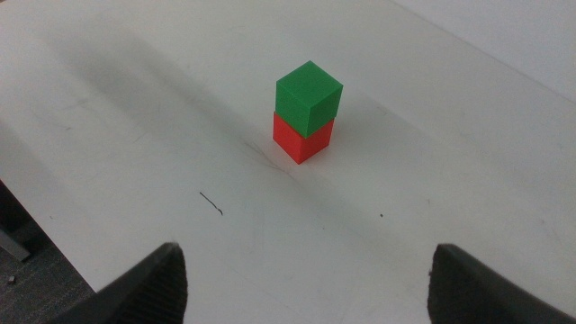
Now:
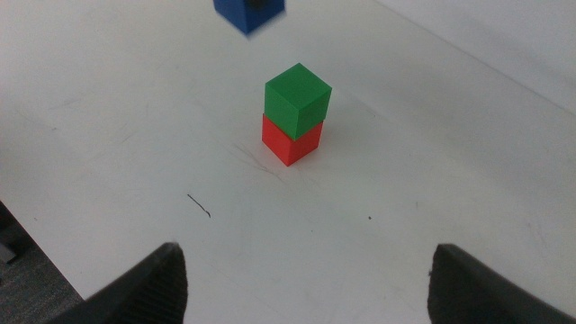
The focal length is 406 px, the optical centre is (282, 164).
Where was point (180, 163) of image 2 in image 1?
[192, 161]
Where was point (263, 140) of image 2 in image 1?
[274, 138]
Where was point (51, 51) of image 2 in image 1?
[64, 52]
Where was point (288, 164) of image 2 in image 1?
[299, 162]
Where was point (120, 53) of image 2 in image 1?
[132, 53]
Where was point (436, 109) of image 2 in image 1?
[447, 106]
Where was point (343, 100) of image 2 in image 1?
[354, 97]
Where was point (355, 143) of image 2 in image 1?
[367, 141]
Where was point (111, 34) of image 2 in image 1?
[122, 34]
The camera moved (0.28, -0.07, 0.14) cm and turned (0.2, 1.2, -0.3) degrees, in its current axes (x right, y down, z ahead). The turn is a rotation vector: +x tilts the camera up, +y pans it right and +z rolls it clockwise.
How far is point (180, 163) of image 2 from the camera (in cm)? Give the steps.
Same point in image 1: (192, 161)
Lens distortion: small
Corrected for the turn = (192, 161) rotated by (-0.2, -1.2, 0.3) degrees = (183, 162)
Parallax in x = 183 − 180 = 3 px, too small to triangulate
Estimated depth ≈ 47.4 cm
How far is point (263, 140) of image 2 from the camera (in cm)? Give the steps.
Same point in image 1: (274, 138)
Lens distortion: small
Corrected for the turn = (274, 138) rotated by (-0.2, -1.2, 0.3) degrees = (266, 139)
Parallax in x = 266 − 263 = 3 px, too small to triangulate
Estimated depth ≈ 49.9 cm
